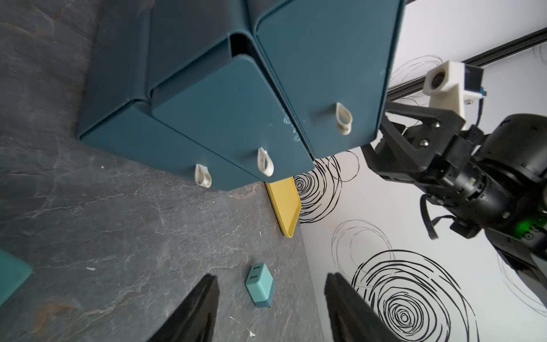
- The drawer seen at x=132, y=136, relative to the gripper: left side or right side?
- left
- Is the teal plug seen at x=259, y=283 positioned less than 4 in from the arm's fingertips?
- no
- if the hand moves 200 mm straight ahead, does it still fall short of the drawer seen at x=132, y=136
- no
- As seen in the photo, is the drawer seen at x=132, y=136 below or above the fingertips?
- above
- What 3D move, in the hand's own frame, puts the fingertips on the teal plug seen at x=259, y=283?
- left: 0.7 in, down: 6.8 in, forward: 4.7 in
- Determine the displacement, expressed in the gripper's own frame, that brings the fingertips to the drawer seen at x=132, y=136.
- left: 4.0 in, up: 1.9 in, forward: 2.9 in
